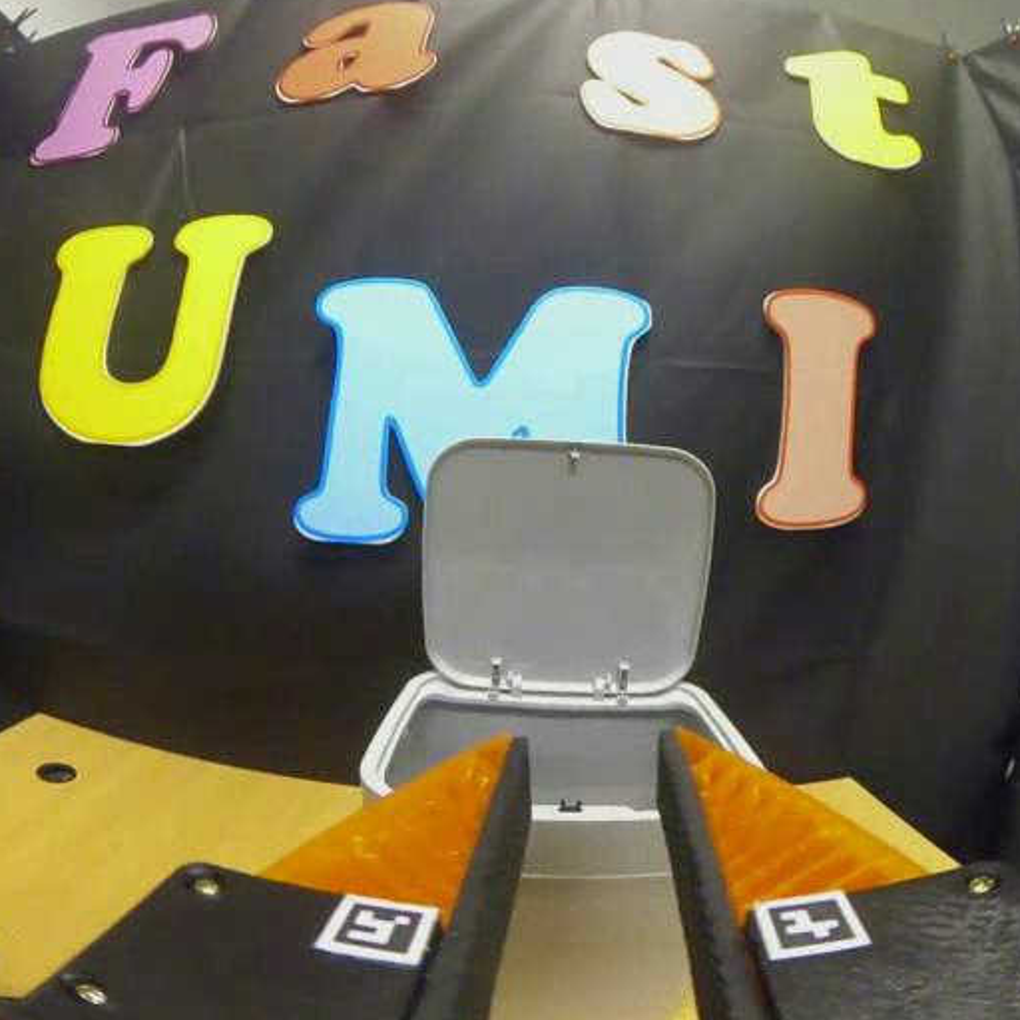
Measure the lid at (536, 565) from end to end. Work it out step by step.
Actual span: about 19.0 cm
Endpoints: (423, 559), (705, 574)
Span in pixels = sqrt((705 - 423)^2 + (574 - 559)^2) = 282 px
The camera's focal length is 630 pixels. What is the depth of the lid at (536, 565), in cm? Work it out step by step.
Distance from the camera = focal length * actual span / span in pixels = 630 * 19.0 / 282 = 42.4 cm
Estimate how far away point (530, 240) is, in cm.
62.9
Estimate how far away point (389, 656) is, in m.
0.602
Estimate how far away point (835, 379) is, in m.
0.673
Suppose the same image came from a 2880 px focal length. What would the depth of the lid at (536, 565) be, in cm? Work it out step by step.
Distance from the camera = focal length * actual span / span in pixels = 2880 * 19.0 / 282 = 194.0 cm
